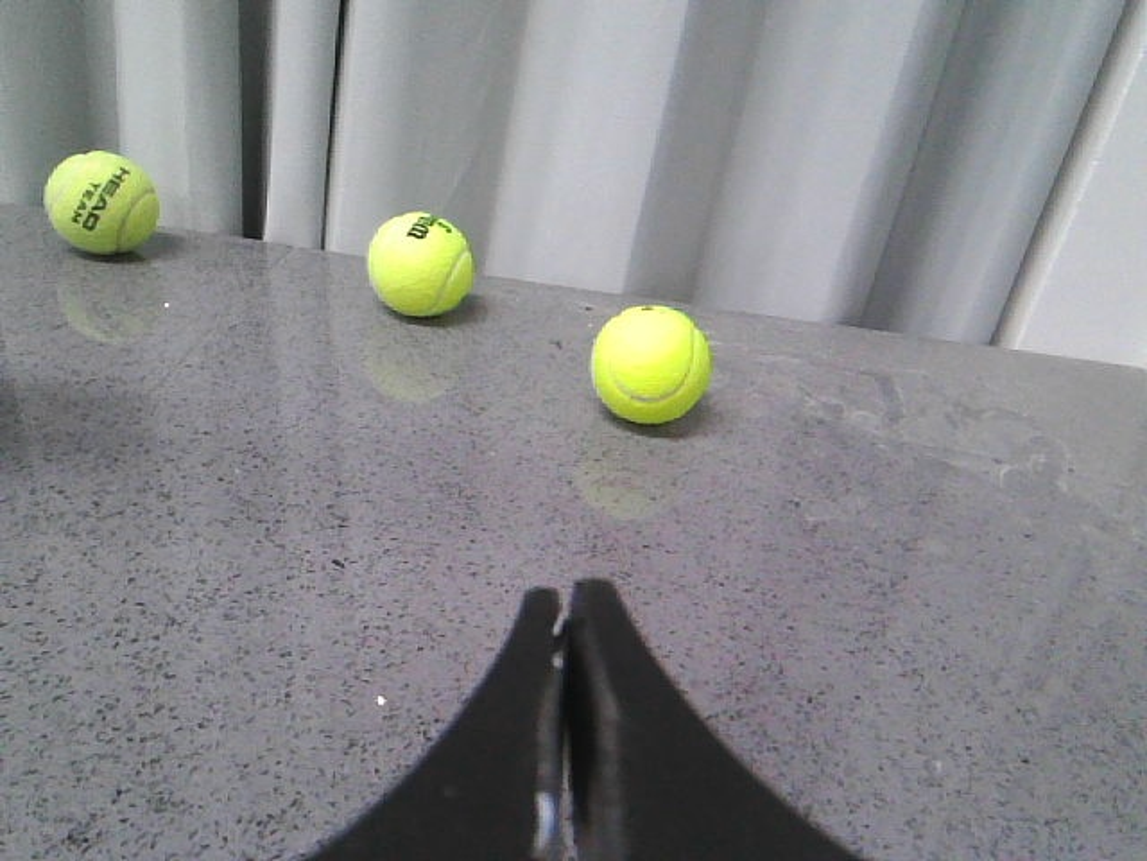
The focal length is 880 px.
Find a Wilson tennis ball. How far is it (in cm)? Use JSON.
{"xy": [651, 363], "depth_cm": 47.0}
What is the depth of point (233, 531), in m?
0.365
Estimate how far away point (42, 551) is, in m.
0.339
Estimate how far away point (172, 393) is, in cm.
45.5
